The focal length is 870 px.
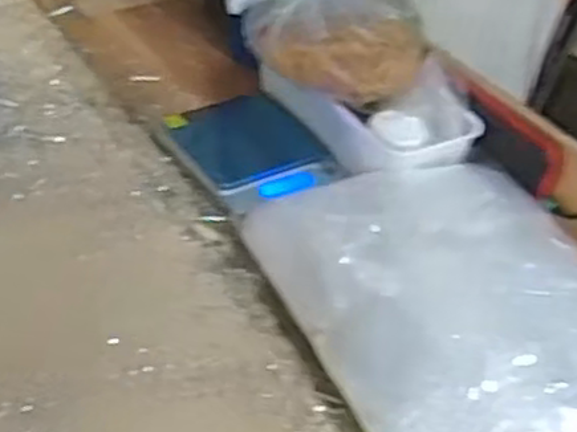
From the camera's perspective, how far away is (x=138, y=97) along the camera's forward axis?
75.3 centimetres

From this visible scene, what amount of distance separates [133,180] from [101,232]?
61 millimetres

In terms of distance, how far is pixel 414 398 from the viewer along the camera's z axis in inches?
19.60

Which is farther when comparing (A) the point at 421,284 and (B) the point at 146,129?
(B) the point at 146,129

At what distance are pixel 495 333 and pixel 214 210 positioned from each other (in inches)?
8.94

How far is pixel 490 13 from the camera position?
0.806 metres

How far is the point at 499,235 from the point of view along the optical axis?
58.9 centimetres

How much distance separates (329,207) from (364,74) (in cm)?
11.3

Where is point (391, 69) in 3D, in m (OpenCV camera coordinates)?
(0.073, -0.106, 0.651)

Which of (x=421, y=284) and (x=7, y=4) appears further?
(x=7, y=4)

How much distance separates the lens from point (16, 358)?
20.64 inches

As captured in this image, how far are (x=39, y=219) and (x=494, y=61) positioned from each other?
17.60 inches

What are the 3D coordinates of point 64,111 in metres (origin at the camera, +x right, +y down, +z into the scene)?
(-0.189, -0.088, 0.718)

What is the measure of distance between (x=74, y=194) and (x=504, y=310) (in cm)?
31.9

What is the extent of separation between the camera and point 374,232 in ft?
1.894

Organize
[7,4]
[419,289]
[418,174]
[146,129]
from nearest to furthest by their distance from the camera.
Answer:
[419,289]
[418,174]
[146,129]
[7,4]

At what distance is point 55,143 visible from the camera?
0.686m

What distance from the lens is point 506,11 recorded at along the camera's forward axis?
0.820 metres

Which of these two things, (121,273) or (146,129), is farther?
(146,129)

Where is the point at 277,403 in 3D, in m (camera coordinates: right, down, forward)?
(-0.007, 0.113, 0.523)

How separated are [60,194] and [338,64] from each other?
22.9 centimetres

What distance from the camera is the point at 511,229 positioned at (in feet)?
1.950

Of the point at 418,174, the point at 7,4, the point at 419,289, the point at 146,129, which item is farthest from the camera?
the point at 7,4
